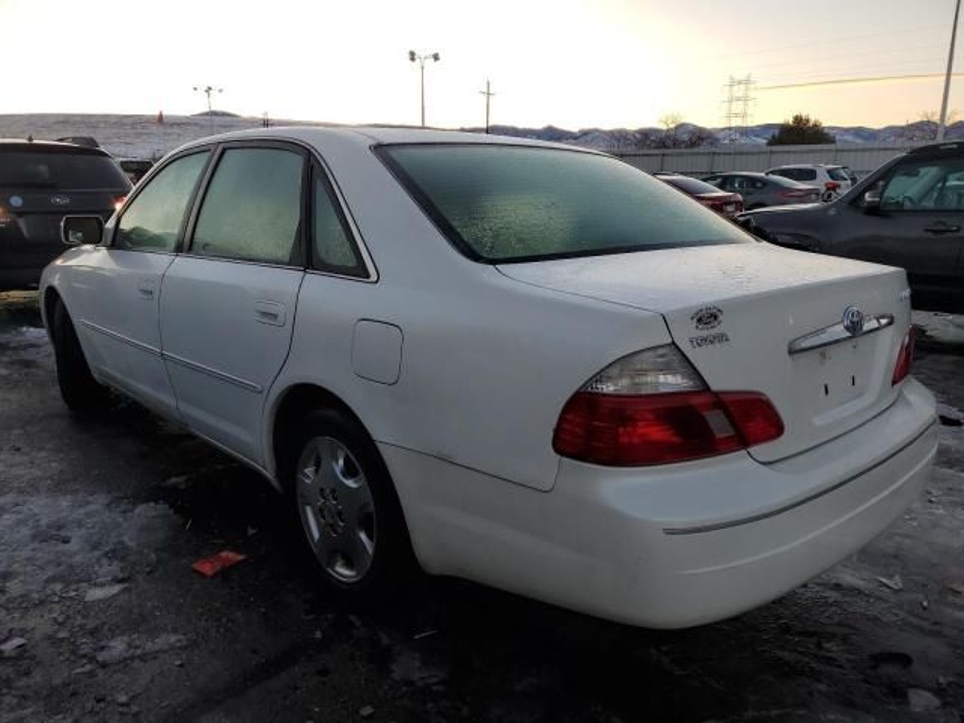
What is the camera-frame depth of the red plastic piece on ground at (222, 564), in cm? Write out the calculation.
Edge pixels: (196, 572), (242, 553)
Physical size parallel to the image plane: about 19.3 cm
Size in the image = sqrt((242 - 196)^2 + (572 - 553)^2) = 50 px
Focal length: about 780 px
Depth = focal length * physical size / size in the image = 780 * 19.3 / 50 = 301.1 cm
